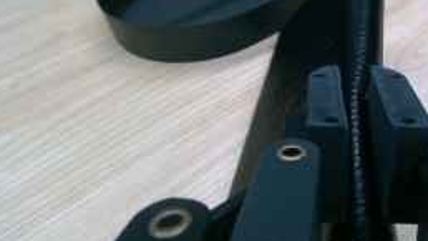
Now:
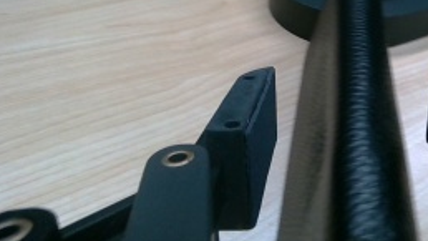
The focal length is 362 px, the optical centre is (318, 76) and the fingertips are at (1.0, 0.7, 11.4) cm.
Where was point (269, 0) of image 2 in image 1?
[109, 24]
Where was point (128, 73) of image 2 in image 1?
out of view
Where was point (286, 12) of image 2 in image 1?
[125, 35]
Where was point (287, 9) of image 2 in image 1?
[126, 31]
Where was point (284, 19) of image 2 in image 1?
[126, 41]
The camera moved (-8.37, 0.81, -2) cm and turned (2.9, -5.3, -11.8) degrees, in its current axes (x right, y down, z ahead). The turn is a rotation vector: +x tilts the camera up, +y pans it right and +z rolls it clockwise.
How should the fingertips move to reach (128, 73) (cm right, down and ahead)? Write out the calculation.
Same point in image 1: out of view, so can't triangulate
Depth by eye ≈ 24.5 cm
Right of the camera = (x - centre x) · depth / focal length = (128 - 318) · 24.5 / 362 = -12.9 cm
Down from the camera = (y - centre y) · depth / focal length = (73 - 76) · 24.5 / 362 = -0.2 cm
From the fingertips = (right, down, depth) - fingertips = (-12.9, -0.2, 24.5) - (1.0, 0.7, 11.4) = (-13.9, -0.9, 13.1) cm
Between the fingers? no
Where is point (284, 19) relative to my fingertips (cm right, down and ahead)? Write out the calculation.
Same point in image 1: (126, 41)
Lens distortion: small
With the camera's turn undone = (126, 41) rotated by (-2.9, 5.3, 11.8) degrees = (176, 27)
Disparity in x = 176 - 284 = -108 px
Pixels from centre = 176 - 318 = -142 px
Depth = (focal length · move right - pixels from centre · move ahead) / disparity = (362 · (-8.37) - (-142) · (-2)) / (-108) = (-3029.94 - 284) / (-108) = -3313.94 / (-108) = 30.7 cm
Right of the camera = (x - centre x) · depth / focal length = (284 - 318) · 30.7 / 362 = -2.9 cm
Down from the camera = (y - centre y) · depth / focal length = (19 - 76) · 30.7 / 362 = -4.8 cm
From the fingertips = (right, down, depth) - fingertips = (-2.9, -4.8, 30.7) - (1.0, 0.7, 11.4) = (-3.9, -5.5, 19.3) cm
Between the fingers? no
